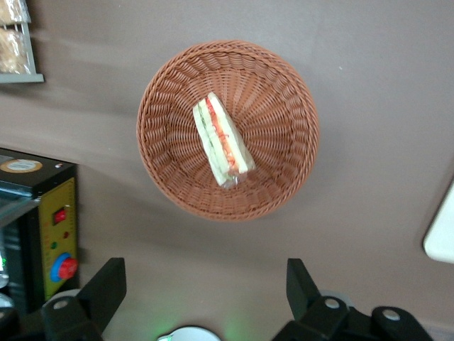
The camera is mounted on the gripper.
Starting your eye at the red button at (61, 216) in the image and moving it to the sandwich, does your gaze move right or left?

right

To bring the sandwich toward the red button at (61, 216), should the gripper drag it rightward in the image?

no

Going from the bottom of the image toward the top, which do you get to later: the red button at (61, 216) or the sandwich?

the sandwich

Using clock directions with 12 straight ahead, is the cream-white tray at (440, 234) nearer 9 o'clock or 3 o'clock for someone in front of the camera facing it?

9 o'clock

